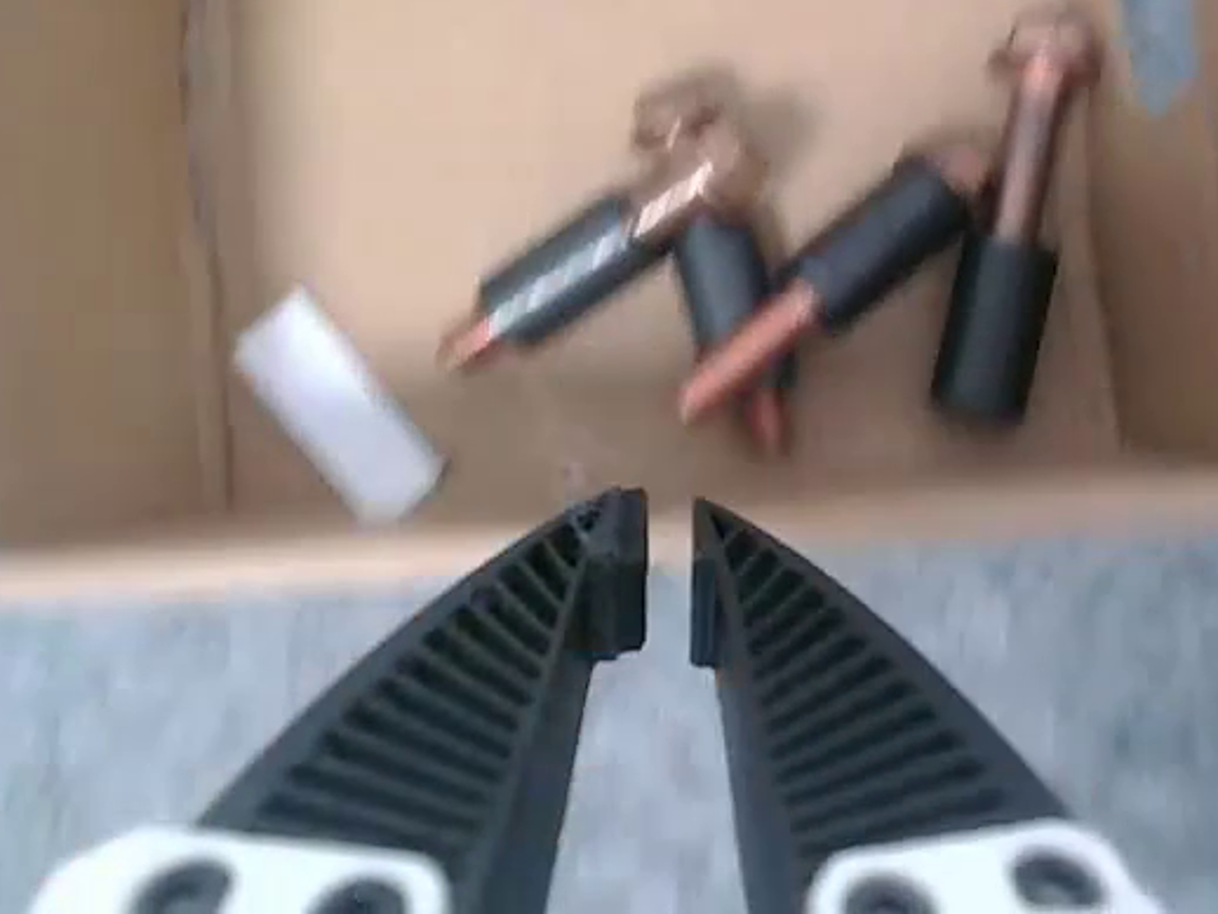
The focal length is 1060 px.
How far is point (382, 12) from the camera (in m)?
0.228
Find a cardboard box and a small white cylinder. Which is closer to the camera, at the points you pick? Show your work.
Cardboard box: pixel (1186, 139), depth ≈ 17.2 cm
Small white cylinder: pixel (342, 402), depth ≈ 21.9 cm
Compare the depths: 17.2 < 21.9
Closer: cardboard box
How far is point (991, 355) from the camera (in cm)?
19.5
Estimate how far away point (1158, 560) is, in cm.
20.5
